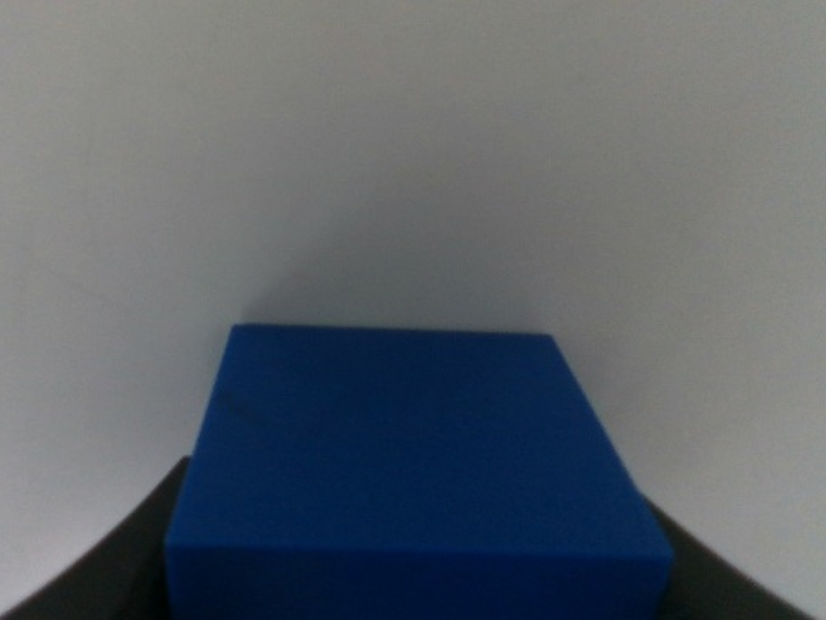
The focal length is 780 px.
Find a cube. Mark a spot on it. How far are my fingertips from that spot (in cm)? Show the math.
Where the fingertips would meet: at (391, 516), depth ≈ 11.9 cm
Cube: at (410, 491), depth ≈ 9.6 cm
Forward = object depth − fingertip depth = 9.6 − 11.9 = -2.3 cm
Right of the fingertips ≈ 0.1 cm
Down from the fingertips ≈ -0.9 cm
Distance = √(forward² + right² + down²) = √((-2.3)² + 0.1² + (-0.9)²) = 2.5 cm
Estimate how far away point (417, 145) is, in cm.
13.7
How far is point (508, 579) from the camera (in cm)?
8.8
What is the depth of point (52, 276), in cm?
14.8
